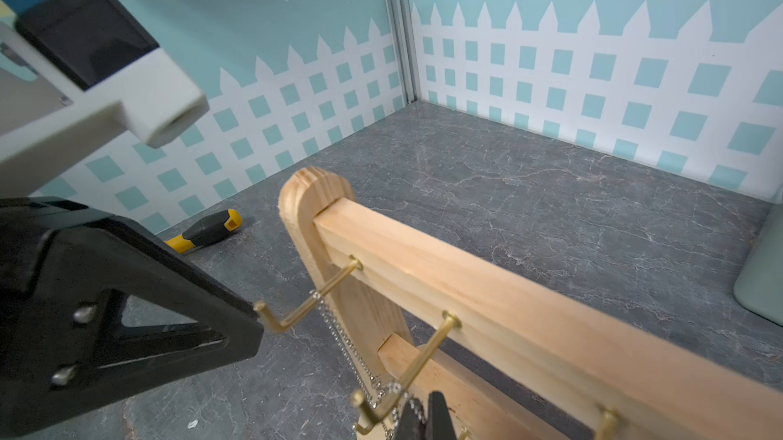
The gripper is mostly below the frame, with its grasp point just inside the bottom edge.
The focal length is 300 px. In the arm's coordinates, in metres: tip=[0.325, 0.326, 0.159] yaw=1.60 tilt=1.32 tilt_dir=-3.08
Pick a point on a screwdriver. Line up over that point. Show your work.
Screwdriver: pixel (216, 224)
Spot straight below the gripper: (424, 424)
Gap right in the picture ≈ -0.305 m
Gap up in the picture ≈ 0.300 m
Picture right, in the arm's axes = (cos(yaw), sin(yaw)) = (cos(1.60), sin(1.60)) = (-0.029, 1.000)
Picture up, in the arm's axes = (-sin(yaw), cos(yaw)) = (-1.000, -0.029)
Move = gap right * picture right + gap up * picture up = -0.305 * (-0.029, 1.000) + 0.300 * (-1.000, -0.029) = (-0.291, -0.314) m
Target = tip + move = (0.325, 0.326) + (-0.291, -0.314) = (0.034, 0.012) m
Distance to move = sqrt((-0.291)^2 + (-0.314)^2) = 0.428 m
Lined up before moving (within 0.02 m)? 0.428 >= 0.02, so no
